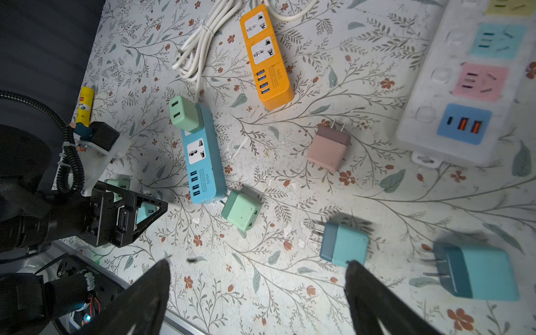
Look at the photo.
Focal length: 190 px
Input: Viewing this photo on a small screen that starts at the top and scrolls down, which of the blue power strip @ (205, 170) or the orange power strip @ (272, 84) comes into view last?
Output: the blue power strip
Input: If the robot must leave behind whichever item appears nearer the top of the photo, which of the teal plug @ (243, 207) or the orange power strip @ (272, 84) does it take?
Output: the teal plug
